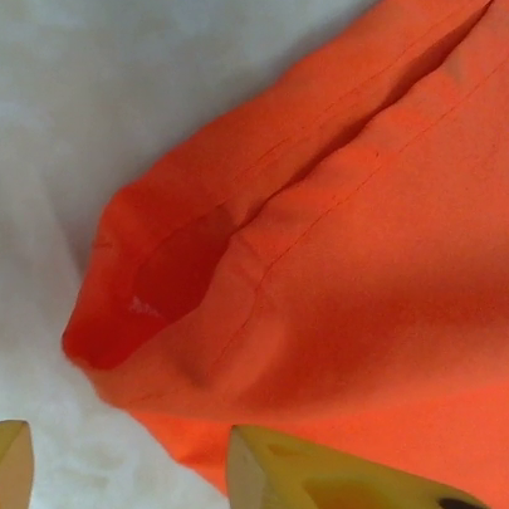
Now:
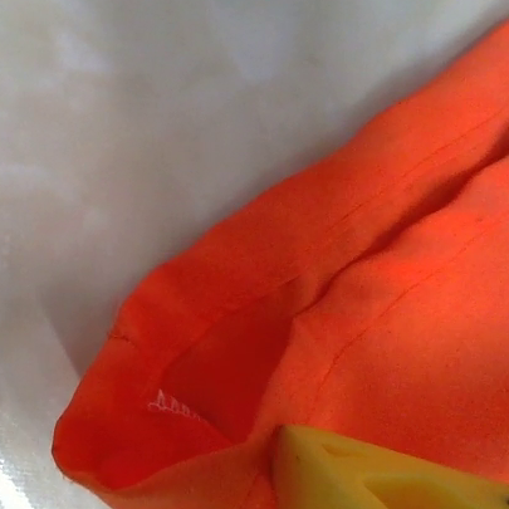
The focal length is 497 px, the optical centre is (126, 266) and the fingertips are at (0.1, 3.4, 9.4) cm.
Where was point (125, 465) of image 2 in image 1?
[107, 350]
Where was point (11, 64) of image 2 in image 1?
out of view
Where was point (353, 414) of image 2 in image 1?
[282, 318]
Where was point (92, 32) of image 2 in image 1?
out of view
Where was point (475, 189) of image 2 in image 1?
[375, 128]
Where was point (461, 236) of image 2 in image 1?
[365, 168]
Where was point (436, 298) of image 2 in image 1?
[348, 220]
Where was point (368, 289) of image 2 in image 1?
[291, 214]
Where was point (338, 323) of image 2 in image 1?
[269, 239]
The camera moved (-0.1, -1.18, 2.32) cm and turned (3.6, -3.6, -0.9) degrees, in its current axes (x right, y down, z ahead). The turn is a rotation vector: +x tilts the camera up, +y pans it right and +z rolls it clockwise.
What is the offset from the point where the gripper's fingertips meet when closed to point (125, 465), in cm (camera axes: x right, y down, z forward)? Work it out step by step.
In image 1: (107, 350)
Lens distortion: small
With the camera's turn undone = (107, 350) rotated by (-3.6, 3.6, 0.9) degrees = (137, 382)
Shift in y = 382 - 465 = -83 px
Pixels from centre = 382 - 266 = 116 px
Depth = (focal length * move down - pixels from centre * move ahead) / shift = (497 * (-1.18) - 116 * 2.32) / (-83) = (-586.46 - 269.12) / (-83) = -855.58 / (-83) = 10.3 cm
Right of the camera = (x - centre x) * depth / focal length = (125 - 126) * 10.3 / 497 = 0.0 cm
Down from the camera = (y - centre y) * depth / focal length = (465 - 266) * 10.3 / 497 = 4.1 cm
From the fingertips = (right, down, depth) - fingertips = (0.0, 4.1, 10.3) - (0.1, 3.4, 9.4) = (-0.1, 0.7, 0.9) cm
Would the fingertips close on that exact spot? maybe
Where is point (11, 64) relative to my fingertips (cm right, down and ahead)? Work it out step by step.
In image 1: out of view, so can't triangulate
Depth by eye: about 9.4 cm
Right of the camera = (x - centre x) * depth / focal length = (11 - 126) * 9.4 / 497 = -2.2 cm
Down from the camera = (y - centre y) * depth / focal length = (64 - 266) * 9.4 / 497 = -3.8 cm
From the fingertips = (right, down, depth) - fingertips = (-2.2, -3.8, 9.4) - (0.1, 3.4, 9.4) = (-2.3, -7.2, 0.0) cm
Would the fingertips close on that exact spot? no
